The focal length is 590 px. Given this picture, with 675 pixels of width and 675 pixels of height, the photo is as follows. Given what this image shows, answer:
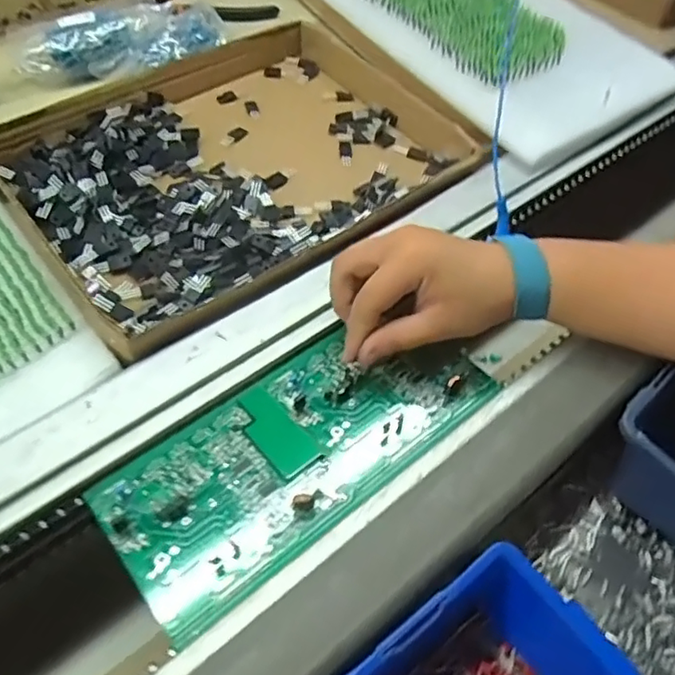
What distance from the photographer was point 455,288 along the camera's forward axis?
1.055 feet

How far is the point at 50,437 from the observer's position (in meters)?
0.311

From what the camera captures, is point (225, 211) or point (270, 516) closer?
point (270, 516)

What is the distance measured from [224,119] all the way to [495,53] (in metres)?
0.246

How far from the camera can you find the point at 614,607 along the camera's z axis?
32.4 cm

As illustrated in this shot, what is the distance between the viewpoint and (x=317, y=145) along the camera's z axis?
49.8 cm

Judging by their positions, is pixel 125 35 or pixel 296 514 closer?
pixel 296 514

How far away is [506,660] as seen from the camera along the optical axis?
29.5cm

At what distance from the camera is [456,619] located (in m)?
0.304

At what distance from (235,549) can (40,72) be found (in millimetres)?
443

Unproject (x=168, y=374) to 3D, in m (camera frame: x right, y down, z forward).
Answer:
(-0.098, 0.021, 0.341)

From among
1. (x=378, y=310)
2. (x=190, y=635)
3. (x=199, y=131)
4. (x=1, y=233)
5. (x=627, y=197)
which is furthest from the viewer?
(x=627, y=197)

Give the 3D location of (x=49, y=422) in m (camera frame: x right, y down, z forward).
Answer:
(-0.154, 0.046, 0.317)

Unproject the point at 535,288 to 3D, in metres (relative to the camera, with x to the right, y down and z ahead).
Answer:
(0.114, -0.028, 0.339)

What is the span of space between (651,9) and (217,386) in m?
0.713

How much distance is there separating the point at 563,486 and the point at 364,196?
0.248 metres

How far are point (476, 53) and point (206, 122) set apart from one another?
245 millimetres

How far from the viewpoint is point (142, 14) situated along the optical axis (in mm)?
526

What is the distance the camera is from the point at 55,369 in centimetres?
34.6

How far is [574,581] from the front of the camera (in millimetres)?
329

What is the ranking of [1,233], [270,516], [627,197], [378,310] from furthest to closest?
[627,197], [1,233], [378,310], [270,516]

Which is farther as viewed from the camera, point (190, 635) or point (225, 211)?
point (225, 211)

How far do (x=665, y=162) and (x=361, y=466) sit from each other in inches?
24.32
